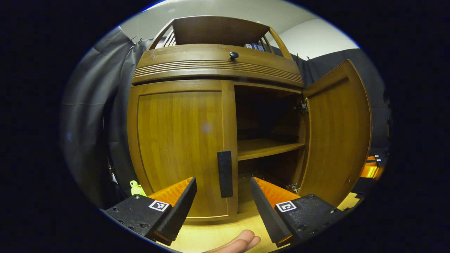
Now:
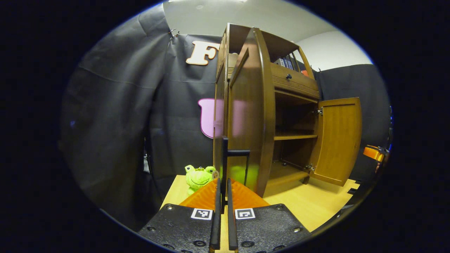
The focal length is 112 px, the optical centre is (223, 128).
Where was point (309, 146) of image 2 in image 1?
[294, 160]
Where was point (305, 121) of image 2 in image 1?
[288, 124]
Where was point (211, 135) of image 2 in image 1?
hidden
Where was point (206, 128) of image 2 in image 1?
hidden
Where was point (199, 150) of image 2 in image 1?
hidden
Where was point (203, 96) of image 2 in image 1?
hidden
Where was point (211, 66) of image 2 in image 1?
hidden
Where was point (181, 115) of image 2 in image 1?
hidden
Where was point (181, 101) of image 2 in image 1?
hidden
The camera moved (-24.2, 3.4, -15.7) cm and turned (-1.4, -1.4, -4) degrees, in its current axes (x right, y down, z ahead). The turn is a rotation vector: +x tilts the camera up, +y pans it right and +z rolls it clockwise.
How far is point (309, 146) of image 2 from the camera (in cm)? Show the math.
Match in image 1: (294, 160)
Lens distortion: too large to triangulate
Depth by eye ≈ 53.5 cm
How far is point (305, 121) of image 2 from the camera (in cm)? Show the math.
Match in image 1: (288, 124)
Lens distortion: too large to triangulate
Depth by eye ≈ 57.7 cm
